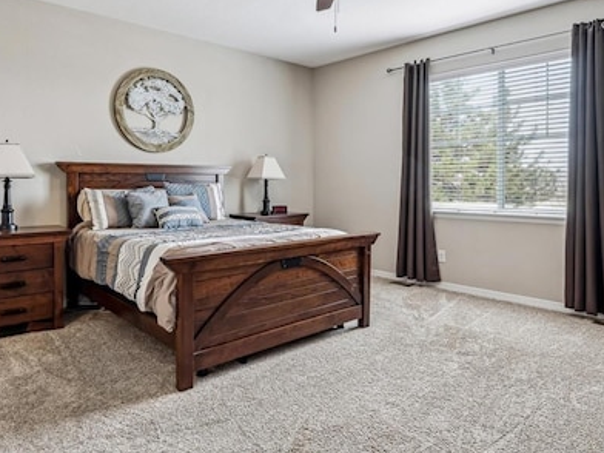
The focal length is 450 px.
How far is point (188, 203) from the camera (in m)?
4.117
